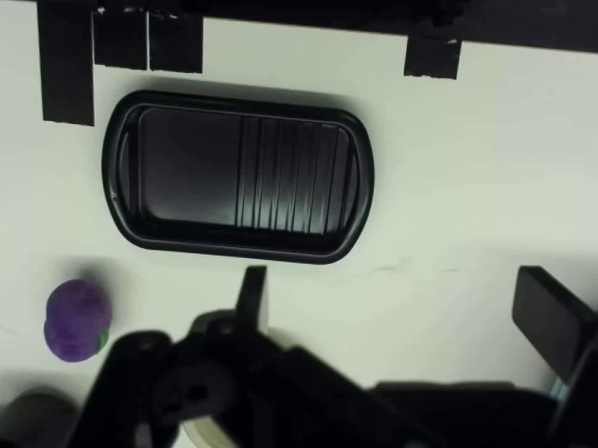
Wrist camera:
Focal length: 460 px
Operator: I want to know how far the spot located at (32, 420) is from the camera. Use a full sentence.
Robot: The spot located at (32, 420) lies at roughly 19.6 in from the camera.
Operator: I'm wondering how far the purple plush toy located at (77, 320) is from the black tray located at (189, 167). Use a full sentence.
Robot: The segment joining the black tray located at (189, 167) and the purple plush toy located at (77, 320) has a length of 7.3 in.
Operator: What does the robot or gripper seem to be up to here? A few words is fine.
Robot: Possibly tabletop object handling
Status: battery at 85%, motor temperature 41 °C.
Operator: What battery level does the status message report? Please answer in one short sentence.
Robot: The battery is at 85%.
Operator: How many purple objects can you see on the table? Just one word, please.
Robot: One
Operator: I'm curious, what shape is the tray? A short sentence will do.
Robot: It is a rectangle with rounded corners.
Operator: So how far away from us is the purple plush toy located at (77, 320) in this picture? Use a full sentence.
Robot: Measured from the camera, the purple plush toy located at (77, 320) is 17.6 in away.
